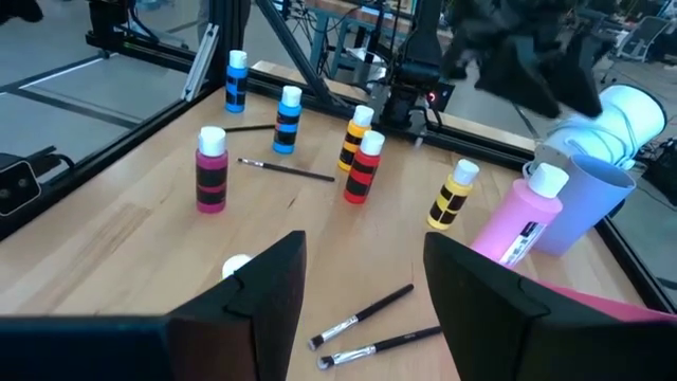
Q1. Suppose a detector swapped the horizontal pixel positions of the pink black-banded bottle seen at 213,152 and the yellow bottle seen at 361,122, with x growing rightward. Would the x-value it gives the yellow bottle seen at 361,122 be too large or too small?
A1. too small

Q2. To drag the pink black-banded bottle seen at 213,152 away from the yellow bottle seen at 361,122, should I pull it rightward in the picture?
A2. no

